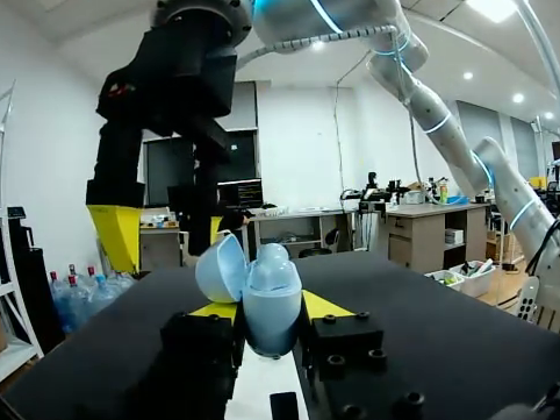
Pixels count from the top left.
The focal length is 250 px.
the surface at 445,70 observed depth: 218 cm
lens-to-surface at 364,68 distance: 249 cm
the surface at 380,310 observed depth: 36 cm
